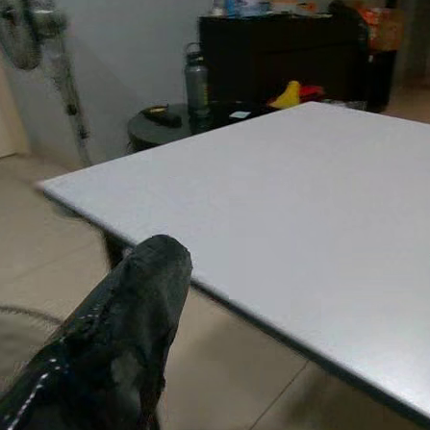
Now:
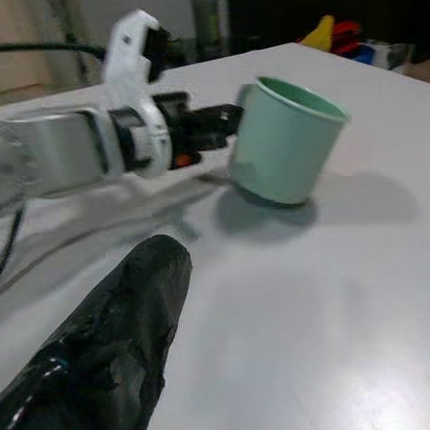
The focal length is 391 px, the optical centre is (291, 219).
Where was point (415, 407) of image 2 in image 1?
out of view
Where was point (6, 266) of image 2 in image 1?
hidden
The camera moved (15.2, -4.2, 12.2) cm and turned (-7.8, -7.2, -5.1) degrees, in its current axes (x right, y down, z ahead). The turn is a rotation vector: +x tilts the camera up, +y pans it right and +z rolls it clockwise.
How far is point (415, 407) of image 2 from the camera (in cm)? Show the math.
In image 1: out of view, so can't triangulate
Estimated depth ≈ 22.2 cm
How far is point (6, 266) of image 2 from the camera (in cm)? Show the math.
In image 1: hidden, so can't triangulate
Estimated depth ≈ 29.3 cm
